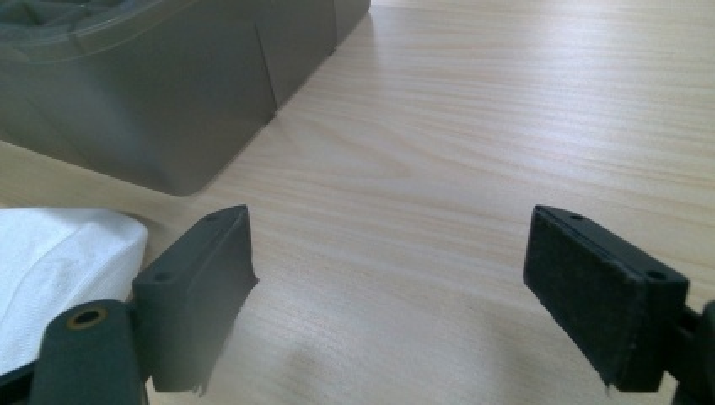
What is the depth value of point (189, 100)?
It's 14.1 centimeters away.
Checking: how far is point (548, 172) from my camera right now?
15.5 centimeters.
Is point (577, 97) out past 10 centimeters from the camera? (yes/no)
Yes
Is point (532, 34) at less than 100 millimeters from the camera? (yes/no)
No
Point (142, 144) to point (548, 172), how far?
Close to 16.4 centimeters.
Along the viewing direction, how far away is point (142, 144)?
Close to 13.8 centimeters.
